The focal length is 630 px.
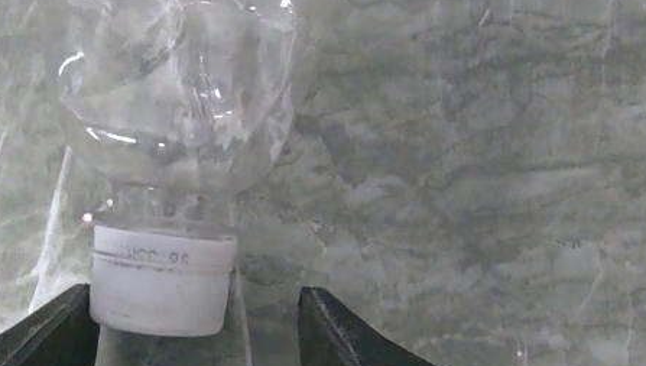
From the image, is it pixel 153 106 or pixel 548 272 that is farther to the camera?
pixel 548 272

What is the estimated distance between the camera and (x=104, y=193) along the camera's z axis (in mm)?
155

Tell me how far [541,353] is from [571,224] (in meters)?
0.032

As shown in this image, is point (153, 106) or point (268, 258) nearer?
point (153, 106)

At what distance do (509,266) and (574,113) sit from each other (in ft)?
0.136

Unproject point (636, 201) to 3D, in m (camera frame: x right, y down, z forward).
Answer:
(0.075, 0.005, 0.165)

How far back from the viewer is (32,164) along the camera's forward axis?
0.154 metres

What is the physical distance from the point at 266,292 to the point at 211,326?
2.9cm

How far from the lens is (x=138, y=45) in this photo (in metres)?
0.133

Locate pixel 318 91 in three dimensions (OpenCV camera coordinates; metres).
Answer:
(-0.002, -0.023, 0.163)

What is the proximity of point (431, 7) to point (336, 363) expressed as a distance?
0.103 meters

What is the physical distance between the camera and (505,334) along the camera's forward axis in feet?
0.517

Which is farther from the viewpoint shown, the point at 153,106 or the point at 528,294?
the point at 528,294

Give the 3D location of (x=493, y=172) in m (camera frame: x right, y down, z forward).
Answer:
(0.041, -0.002, 0.163)

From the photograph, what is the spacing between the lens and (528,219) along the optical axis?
0.533 feet

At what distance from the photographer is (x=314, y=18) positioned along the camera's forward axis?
0.165 metres

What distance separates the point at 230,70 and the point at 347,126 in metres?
0.038

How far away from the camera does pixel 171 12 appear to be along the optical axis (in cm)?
13.4

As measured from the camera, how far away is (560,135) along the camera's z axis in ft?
0.545

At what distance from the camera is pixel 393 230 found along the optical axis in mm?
159

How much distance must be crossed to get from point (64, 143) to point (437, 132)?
9.5 centimetres
